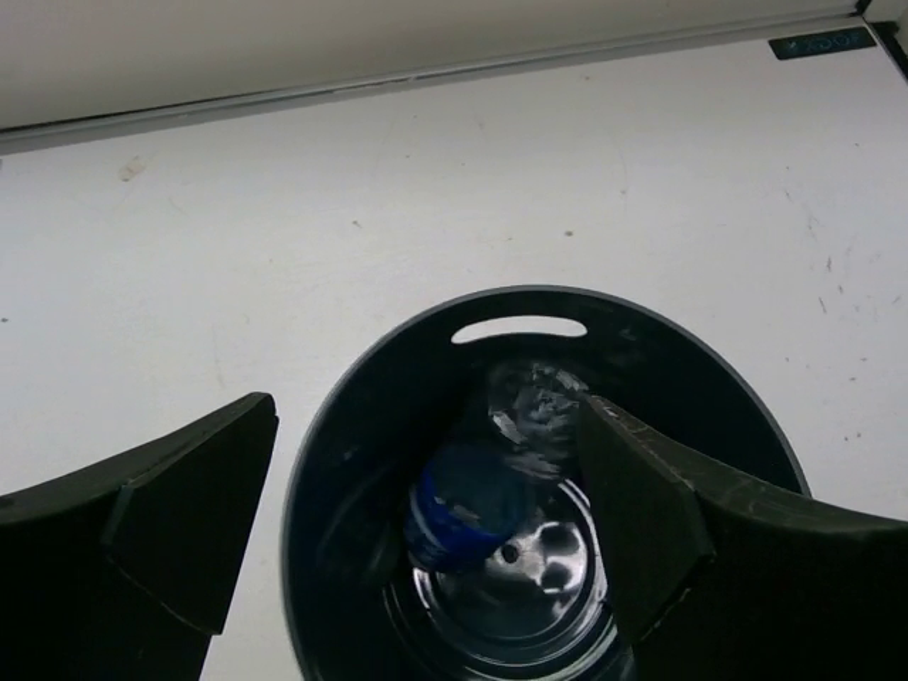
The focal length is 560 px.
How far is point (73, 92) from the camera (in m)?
0.614
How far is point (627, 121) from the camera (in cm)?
57.8
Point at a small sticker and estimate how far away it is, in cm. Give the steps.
Location: (849, 39)
Endpoints: (773, 50), (871, 36)
Size in the image = sqrt((871 - 773)**2 + (50 - 36)**2) = 99 px
Actual size ~ 10.9 cm
Depth = focal length * actual size / size in the image = 560 * 10.9 / 99 = 61.7 cm
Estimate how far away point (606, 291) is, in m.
0.502
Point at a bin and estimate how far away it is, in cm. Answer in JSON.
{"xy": [497, 620], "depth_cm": 39.5}
